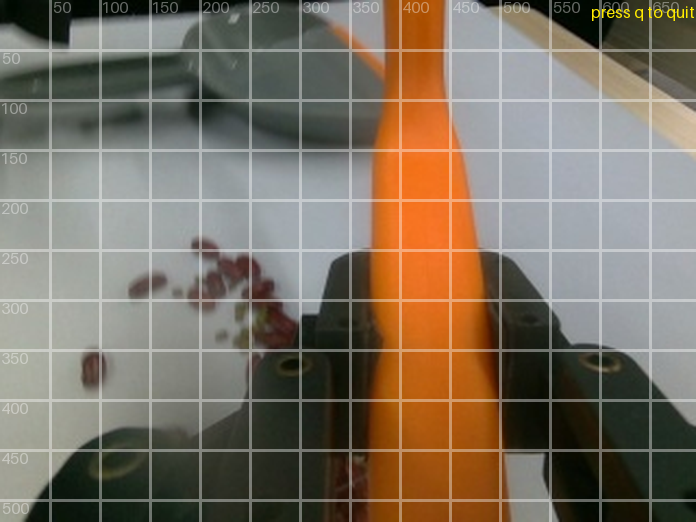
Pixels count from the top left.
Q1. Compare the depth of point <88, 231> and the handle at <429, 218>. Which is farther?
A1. point <88, 231>

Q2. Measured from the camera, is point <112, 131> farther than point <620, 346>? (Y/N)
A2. Y

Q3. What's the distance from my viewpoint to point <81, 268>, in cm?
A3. approximately 23.5 cm

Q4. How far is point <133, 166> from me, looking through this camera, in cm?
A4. approximately 28.8 cm

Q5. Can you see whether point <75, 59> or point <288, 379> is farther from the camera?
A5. point <75, 59>

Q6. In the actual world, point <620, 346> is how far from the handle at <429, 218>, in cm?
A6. approximately 17.4 cm

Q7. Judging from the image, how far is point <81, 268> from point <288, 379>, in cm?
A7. approximately 20.6 cm

